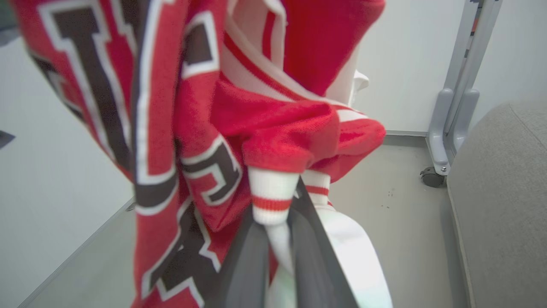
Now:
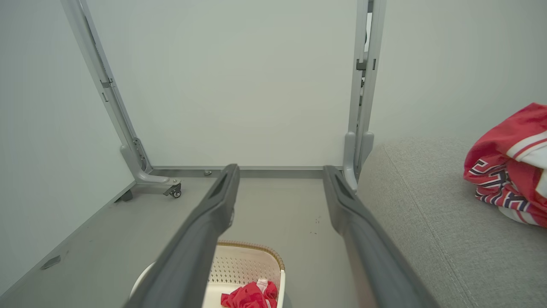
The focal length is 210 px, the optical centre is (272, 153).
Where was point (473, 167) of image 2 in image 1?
out of view
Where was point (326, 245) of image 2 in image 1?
[400, 222]
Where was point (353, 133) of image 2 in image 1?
[450, 91]
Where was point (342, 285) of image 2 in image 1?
[420, 270]
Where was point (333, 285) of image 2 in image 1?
[409, 268]
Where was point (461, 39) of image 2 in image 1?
out of view
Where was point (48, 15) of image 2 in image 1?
out of view
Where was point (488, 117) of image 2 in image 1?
out of view
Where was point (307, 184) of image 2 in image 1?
[378, 150]
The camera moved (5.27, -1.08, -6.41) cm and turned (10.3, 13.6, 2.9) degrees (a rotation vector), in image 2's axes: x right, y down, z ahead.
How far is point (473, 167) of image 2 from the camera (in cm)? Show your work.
In image 1: out of view, so can't triangulate
Depth by eye ≈ 27.5 cm
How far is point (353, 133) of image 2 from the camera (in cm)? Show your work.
In image 1: (450, 91)
Lens distortion: too large to triangulate
Depth by eye ≈ 80.3 cm
